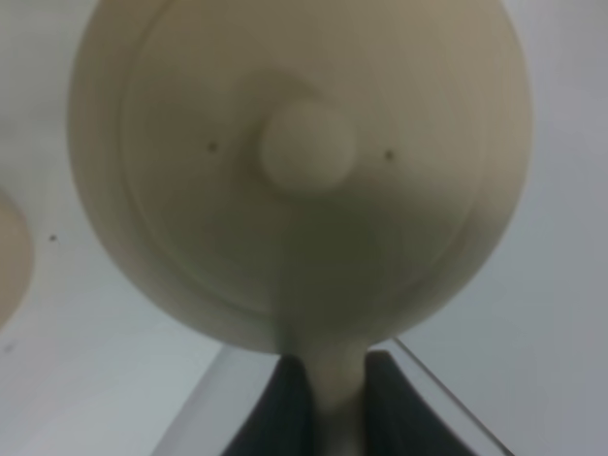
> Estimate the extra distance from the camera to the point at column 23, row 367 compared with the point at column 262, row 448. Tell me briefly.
0.164 m farther.
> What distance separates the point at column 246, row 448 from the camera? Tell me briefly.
The camera is 0.083 m from the point at column 246, row 448.
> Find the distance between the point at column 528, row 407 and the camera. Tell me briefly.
Approximately 0.454 m.
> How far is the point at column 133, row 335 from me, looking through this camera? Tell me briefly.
Close to 0.294 m.
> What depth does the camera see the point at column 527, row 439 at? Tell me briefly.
Depth: 0.460 m.
